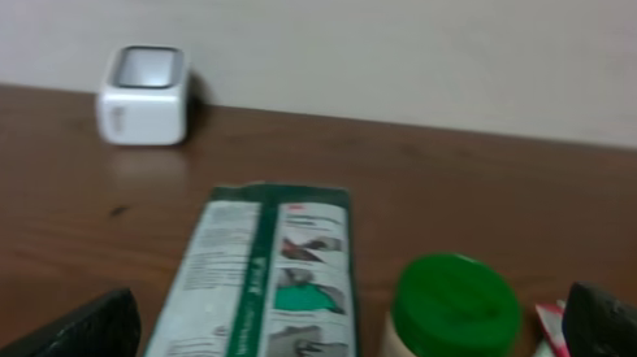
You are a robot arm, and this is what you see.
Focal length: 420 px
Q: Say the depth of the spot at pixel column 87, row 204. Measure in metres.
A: Approximately 0.404 metres.
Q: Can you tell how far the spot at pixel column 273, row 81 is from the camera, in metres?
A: Depth: 0.606 metres.
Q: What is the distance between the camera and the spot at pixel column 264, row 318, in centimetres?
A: About 28.1 centimetres from the camera.
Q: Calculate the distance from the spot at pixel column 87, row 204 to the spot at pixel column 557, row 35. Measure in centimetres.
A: approx 59.0 centimetres
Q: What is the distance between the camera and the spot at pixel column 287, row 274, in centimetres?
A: It's about 31.6 centimetres away.
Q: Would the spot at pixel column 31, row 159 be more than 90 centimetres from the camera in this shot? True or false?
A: False
